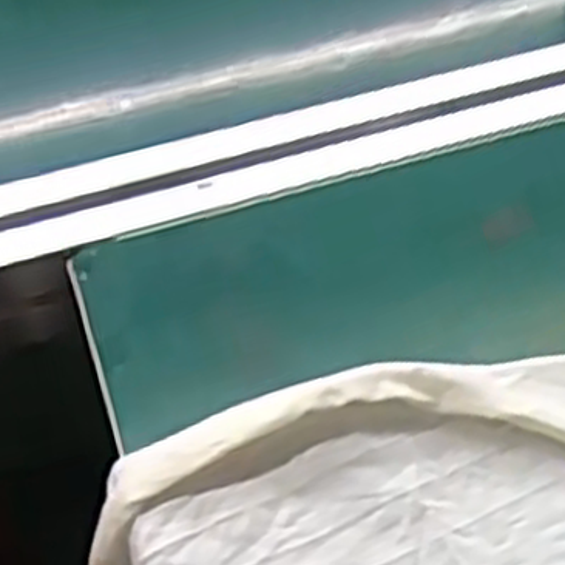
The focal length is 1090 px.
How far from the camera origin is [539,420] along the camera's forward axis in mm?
382

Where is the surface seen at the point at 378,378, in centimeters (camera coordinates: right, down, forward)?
(3.4, 3.3, 38.0)

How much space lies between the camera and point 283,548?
1.212 ft

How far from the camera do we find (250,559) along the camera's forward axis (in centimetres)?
36.7

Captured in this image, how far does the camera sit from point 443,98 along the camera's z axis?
474 mm

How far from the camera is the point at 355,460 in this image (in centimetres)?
38.2

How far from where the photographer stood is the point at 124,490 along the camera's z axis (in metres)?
0.38

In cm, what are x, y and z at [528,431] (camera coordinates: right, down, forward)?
(8.8, 5.3, 38.3)

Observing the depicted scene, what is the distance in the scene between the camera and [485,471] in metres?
0.38

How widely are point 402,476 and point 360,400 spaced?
0.098ft

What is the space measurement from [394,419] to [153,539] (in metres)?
0.09

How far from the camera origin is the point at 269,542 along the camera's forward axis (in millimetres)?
370

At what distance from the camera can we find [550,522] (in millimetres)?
373

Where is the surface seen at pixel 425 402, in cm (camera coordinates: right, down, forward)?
(5.0, 4.2, 38.2)
